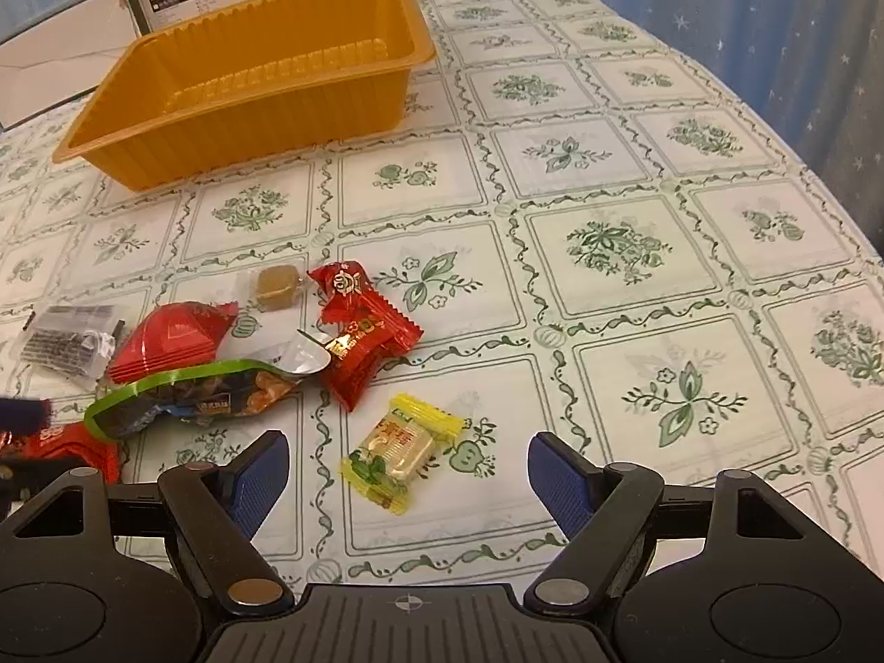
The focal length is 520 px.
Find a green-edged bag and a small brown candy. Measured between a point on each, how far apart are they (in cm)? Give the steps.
Green-edged bag: pixel (193, 396), depth: about 20.3 cm
Small brown candy: pixel (278, 285), depth: about 25.2 cm
Offset in the image plane: about 5.4 cm
Depth offset = 25.2 - 20.3 = 4.9 cm
Total distance = sqrt(offset in the image plane^2 + depth offset^2) = sqrt(5.4^2 + 4.9^2) = 7.3 cm
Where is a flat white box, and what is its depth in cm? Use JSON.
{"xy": [53, 63], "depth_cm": 49.5}
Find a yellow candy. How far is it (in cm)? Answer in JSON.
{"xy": [399, 452], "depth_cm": 18.7}
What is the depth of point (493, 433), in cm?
19.7
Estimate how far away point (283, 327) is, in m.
0.248
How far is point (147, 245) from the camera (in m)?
0.309
